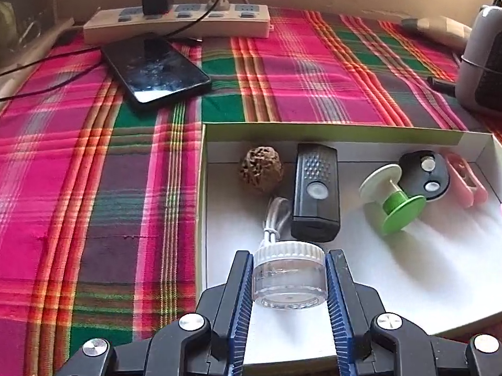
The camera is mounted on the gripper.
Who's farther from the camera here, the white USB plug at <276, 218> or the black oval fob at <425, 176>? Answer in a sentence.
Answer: Between the black oval fob at <425, 176> and the white USB plug at <276, 218>, the one that lies farther from the camera is the black oval fob.
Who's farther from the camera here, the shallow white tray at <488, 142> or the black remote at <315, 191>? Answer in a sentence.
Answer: Between the black remote at <315, 191> and the shallow white tray at <488, 142>, the one that lies farther from the camera is the shallow white tray.
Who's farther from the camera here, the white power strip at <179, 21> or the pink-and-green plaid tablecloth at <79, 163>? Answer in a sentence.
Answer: Between the pink-and-green plaid tablecloth at <79, 163> and the white power strip at <179, 21>, the one that lies farther from the camera is the white power strip.
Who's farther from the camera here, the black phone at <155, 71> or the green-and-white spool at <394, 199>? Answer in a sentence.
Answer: Between the green-and-white spool at <394, 199> and the black phone at <155, 71>, the one that lies farther from the camera is the black phone.
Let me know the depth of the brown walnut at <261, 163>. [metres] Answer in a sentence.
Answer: Seen from the camera, the brown walnut at <261, 163> lies at a depth of 0.191 m.
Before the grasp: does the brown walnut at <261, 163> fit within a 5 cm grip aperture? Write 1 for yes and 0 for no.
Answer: 1
